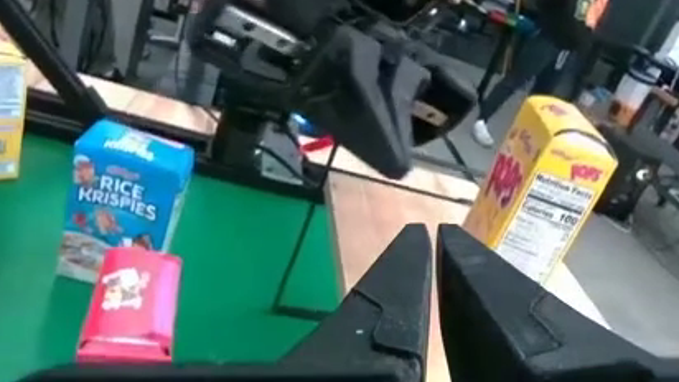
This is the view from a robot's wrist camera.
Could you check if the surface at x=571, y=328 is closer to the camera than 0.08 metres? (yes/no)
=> yes
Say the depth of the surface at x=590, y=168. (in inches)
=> 11.3 inches
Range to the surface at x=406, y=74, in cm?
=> 29.8 centimetres
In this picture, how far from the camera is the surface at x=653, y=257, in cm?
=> 308.2 centimetres
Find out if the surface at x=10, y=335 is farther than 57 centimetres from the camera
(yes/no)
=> no
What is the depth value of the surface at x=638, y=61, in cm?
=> 417.9 centimetres
